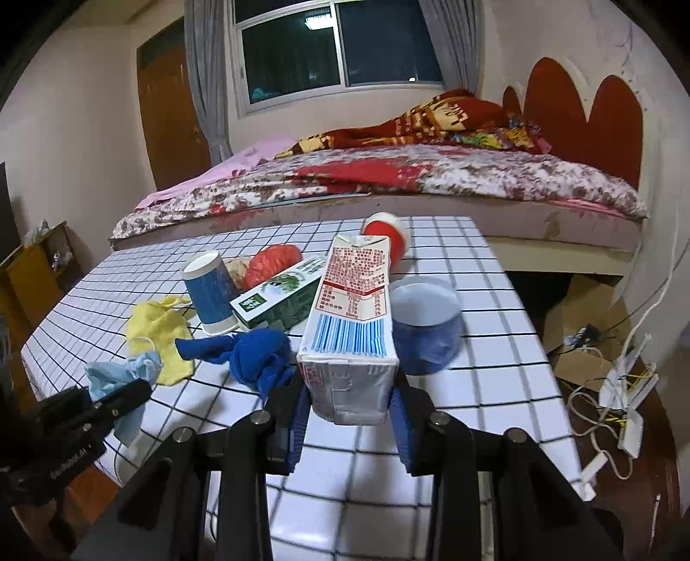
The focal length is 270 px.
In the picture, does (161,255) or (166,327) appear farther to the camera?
(161,255)

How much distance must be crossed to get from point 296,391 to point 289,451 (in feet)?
0.09

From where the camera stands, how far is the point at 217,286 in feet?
0.89

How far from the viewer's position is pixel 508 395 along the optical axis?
0.17 meters

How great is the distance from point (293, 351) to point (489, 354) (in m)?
0.18

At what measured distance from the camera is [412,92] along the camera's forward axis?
1.43m

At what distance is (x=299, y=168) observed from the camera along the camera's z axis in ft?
2.32

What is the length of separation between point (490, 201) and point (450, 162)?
0.14 metres

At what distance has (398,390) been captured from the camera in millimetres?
95

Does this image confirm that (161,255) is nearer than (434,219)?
No

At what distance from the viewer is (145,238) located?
2.265 feet

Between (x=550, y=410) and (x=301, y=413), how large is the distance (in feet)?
0.64

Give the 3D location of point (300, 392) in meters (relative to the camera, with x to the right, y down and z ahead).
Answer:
(-0.017, 0.034, 0.092)

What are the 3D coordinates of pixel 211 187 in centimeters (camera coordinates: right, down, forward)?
(-38.3, -31.1, 62.9)

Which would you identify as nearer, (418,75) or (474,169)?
(474,169)

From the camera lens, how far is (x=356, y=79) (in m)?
1.46

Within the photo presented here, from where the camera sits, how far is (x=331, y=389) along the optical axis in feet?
0.33
